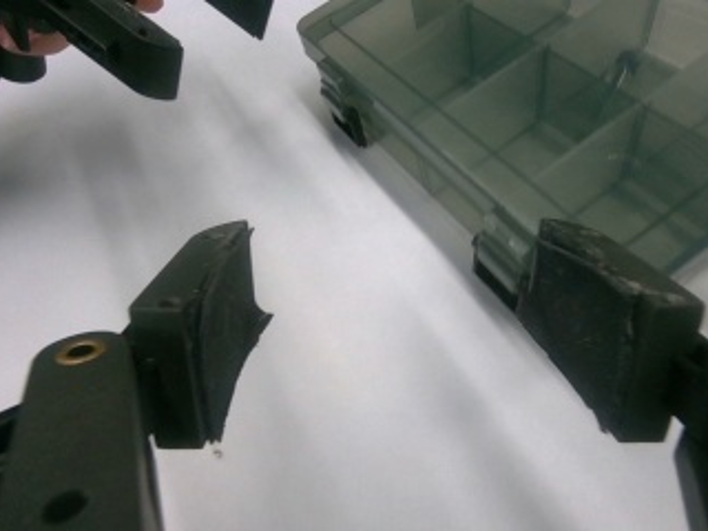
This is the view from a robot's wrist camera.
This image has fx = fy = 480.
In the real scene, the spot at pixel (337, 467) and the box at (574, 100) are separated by seventeen centimetres, point to point.
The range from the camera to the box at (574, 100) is nineteen centimetres.
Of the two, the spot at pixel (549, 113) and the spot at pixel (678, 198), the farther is the spot at pixel (549, 113).
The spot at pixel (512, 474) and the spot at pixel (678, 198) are twelve centimetres apart.
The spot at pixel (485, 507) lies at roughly fifteen centimetres from the camera.
